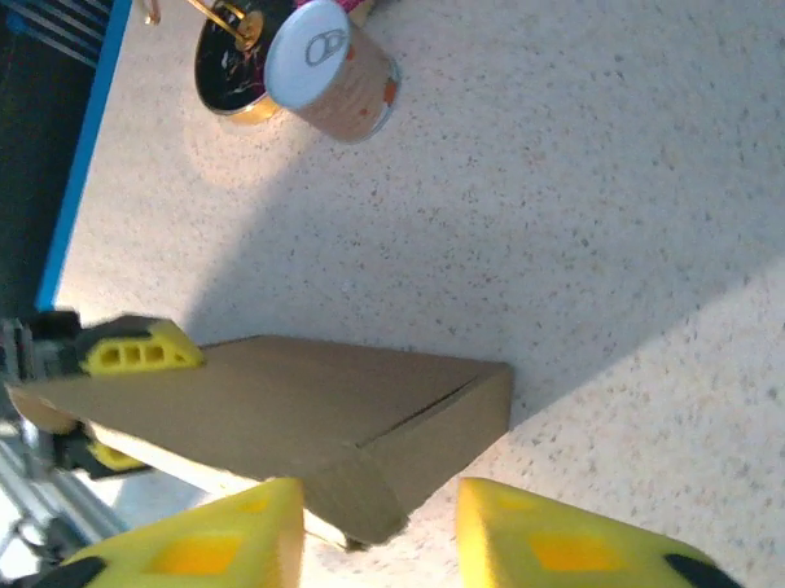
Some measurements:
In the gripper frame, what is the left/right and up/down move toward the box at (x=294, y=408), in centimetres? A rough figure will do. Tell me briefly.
Go 4 cm to the left and 6 cm down.
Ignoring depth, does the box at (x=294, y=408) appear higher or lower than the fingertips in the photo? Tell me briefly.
The box at (x=294, y=408) is higher in the photo.
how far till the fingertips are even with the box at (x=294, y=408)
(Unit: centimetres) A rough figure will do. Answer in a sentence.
Along the gripper's pointing direction, the box at (x=294, y=408) lies ahead of the fingertips by 11 cm.
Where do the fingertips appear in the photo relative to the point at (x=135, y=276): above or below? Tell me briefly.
The fingertips appear below the point at (x=135, y=276) in the photo.
